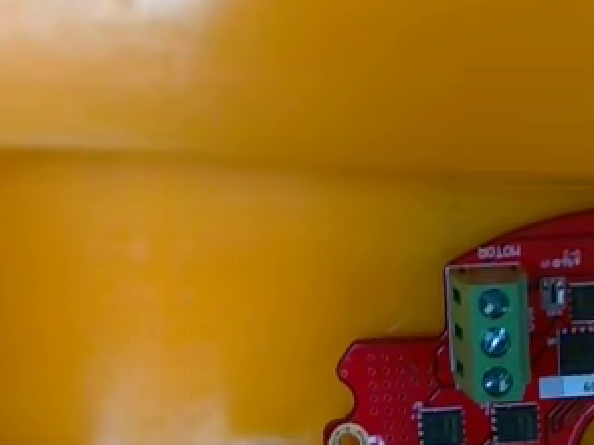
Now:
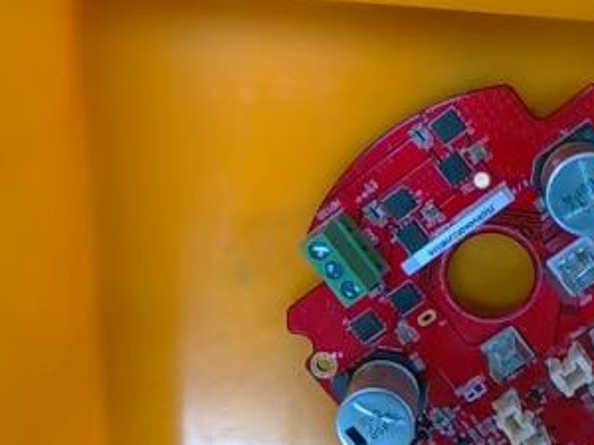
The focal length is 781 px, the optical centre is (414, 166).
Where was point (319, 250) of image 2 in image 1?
moved
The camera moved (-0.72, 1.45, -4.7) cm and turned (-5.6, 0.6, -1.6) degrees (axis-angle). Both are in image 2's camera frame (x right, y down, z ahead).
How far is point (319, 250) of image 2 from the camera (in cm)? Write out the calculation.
Same point in image 1: it moved, so can't triangulate
Depth ≈ 16.6 cm
